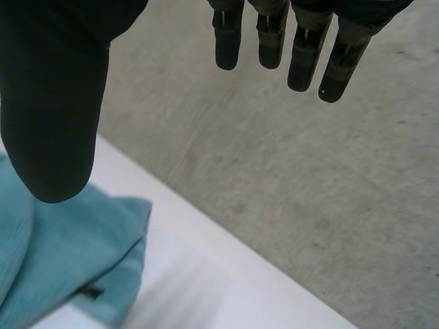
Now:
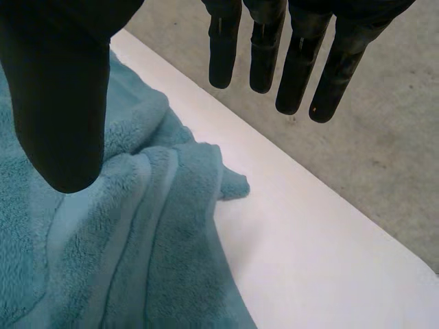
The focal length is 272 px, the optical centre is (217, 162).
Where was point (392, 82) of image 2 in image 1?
[319, 176]
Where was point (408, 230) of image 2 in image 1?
[350, 306]
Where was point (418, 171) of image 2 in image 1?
[350, 251]
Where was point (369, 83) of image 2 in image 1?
[302, 176]
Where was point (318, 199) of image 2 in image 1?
[268, 287]
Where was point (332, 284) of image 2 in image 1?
out of view
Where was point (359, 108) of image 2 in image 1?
[296, 197]
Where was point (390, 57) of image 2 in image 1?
[316, 155]
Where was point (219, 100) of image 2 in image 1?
[171, 188]
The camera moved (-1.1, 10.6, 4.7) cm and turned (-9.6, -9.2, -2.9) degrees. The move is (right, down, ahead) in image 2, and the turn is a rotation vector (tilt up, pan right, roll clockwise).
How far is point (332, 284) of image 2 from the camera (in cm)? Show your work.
In image 1: out of view, so can't triangulate
Estimated depth ≈ 40.6 cm
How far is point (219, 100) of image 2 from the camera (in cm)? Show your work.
In image 1: (171, 188)
Lens distortion: small
Corrected for the turn = (171, 188) rotated by (9.6, 9.2, 2.9) degrees = (215, 141)
Disparity in y = 141 - 100 = 41 px
Pixels from centre = 141 - 162 = -21 px
Depth = (focal length × move down - pixels from centre × move ahead) / disparity = (272 × 10.6 - (-21) × 4.7) / 41 = (2883.2 - (-98.7)) / 41 = 2981.9 / 41 = 72.7 cm
